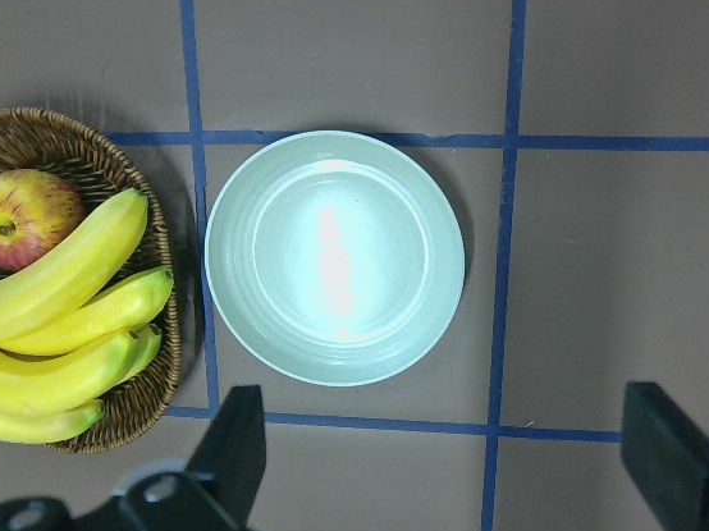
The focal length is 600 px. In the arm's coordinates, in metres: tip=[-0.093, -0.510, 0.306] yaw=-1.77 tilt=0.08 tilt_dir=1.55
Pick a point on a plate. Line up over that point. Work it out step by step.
Plate: at (335, 259)
Where the gripper would land: (453, 219)
Offset right in the picture ≈ -0.091 m
Offset up in the picture ≈ -0.034 m
Picture right, in the arm's axes = (cos(yaw), sin(yaw)) = (cos(-1.77), sin(-1.77)) = (-0.198, -0.980)
Picture up, in the arm's axes = (-sin(yaw), cos(yaw)) = (0.980, -0.198)
Move = offset right · picture right + offset up · picture up = -0.091 · (-0.198, -0.980) + (-0.034) · (0.980, -0.198) = (-0.015, 0.096) m
Target = tip + move = (-0.093, -0.510) + (-0.015, 0.096) = (-0.108, -0.414) m
Length of the move = √((-0.015)² + 0.096²) = 0.097 m
Lined up to begin with (within 0.02 m)? 0.097 ≥ 0.02, so no
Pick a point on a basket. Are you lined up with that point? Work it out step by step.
Basket: at (40, 138)
Where the gripper would land: (453, 219)
Offset right in the picture ≈ -0.310 m
Offset up in the picture ≈ 0.064 m
Picture right, in the arm's axes = (cos(yaw), sin(yaw)) = (cos(-1.77), sin(-1.77)) = (-0.198, -0.980)
Picture up, in the arm's axes = (-sin(yaw), cos(yaw)) = (0.980, -0.198)
Move = offset right · picture right + offset up · picture up = -0.310 · (-0.198, -0.980) + 0.064 · (0.980, -0.198) = (0.124, 0.291) m
Target = tip + move = (-0.093, -0.510) + (0.124, 0.291) = (0.031, -0.219) m
Length of the move = √(0.124² + 0.291²) = 0.316 m
Lined up (within 0.02 m)? 0.316 ≥ 0.02, so no
